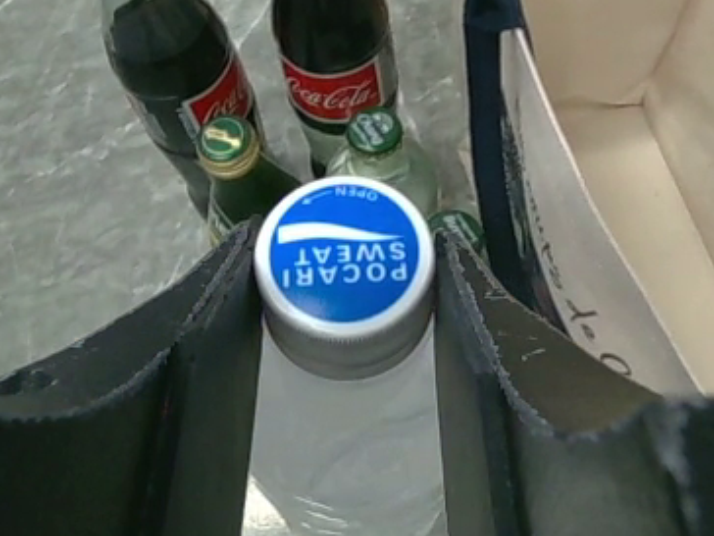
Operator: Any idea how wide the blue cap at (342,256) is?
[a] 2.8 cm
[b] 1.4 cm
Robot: [a] 2.8 cm
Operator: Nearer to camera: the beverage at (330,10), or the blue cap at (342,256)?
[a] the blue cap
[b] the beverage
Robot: [a] the blue cap
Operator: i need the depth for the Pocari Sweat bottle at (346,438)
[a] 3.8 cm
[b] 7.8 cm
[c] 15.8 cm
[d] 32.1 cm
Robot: [c] 15.8 cm
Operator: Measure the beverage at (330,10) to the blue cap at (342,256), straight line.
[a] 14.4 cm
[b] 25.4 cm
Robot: [b] 25.4 cm
